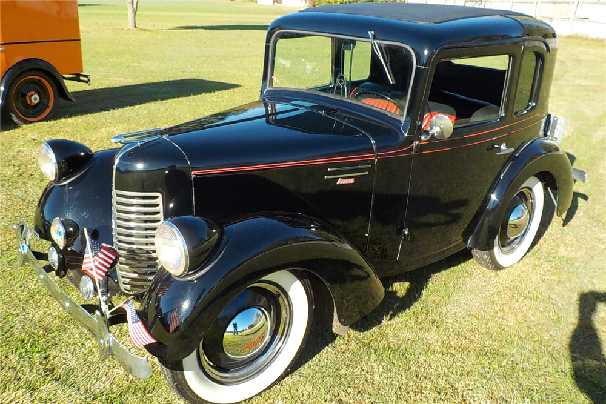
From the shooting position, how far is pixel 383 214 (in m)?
3.01

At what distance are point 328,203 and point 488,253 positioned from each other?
1.74 metres

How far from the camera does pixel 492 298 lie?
363 centimetres

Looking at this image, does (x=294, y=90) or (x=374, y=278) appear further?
(x=294, y=90)

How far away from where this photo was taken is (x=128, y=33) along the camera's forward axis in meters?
20.2

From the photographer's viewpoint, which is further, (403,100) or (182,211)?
(403,100)

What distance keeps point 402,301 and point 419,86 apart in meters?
1.57

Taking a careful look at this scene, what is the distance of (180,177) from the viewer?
242cm

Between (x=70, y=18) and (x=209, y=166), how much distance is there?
6.94m

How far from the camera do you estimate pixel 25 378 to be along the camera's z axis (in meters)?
2.66

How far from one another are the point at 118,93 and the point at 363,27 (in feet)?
26.8

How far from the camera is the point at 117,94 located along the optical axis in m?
9.85

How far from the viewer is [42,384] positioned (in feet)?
8.63

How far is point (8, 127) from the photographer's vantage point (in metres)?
7.29

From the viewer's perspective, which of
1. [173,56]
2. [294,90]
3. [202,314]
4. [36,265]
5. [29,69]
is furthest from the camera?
[173,56]

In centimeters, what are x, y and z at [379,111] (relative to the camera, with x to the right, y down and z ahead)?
(48, -57, 301)

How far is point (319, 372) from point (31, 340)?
1762mm

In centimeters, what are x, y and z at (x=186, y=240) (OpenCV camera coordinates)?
(-51, 17, 210)

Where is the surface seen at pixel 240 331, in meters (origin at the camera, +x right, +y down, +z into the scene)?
(-0.32, 0.66, 2.44)

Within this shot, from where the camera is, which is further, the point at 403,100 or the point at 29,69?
the point at 29,69

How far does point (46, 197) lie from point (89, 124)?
4972 millimetres

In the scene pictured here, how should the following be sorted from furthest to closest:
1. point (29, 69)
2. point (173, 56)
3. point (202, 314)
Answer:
1. point (173, 56)
2. point (29, 69)
3. point (202, 314)

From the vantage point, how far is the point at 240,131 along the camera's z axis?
2738mm
